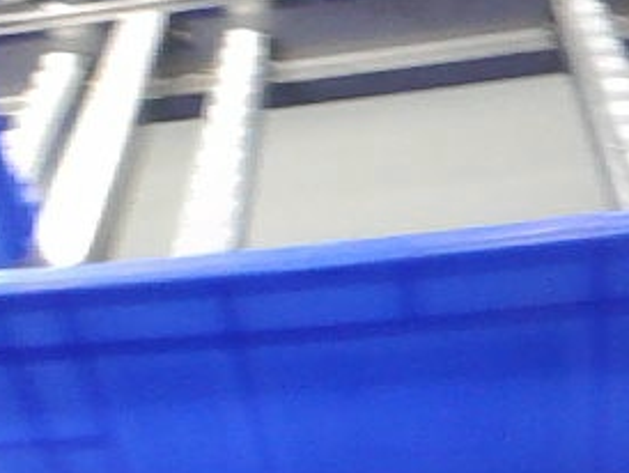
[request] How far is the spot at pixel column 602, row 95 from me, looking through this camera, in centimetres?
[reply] 87
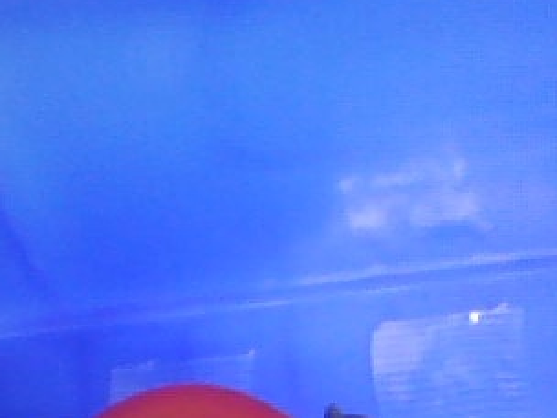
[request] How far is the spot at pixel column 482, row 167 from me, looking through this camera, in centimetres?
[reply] 17
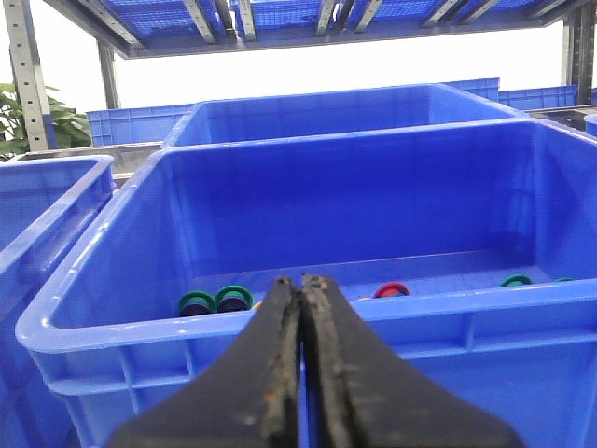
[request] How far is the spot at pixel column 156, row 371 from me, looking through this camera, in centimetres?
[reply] 22
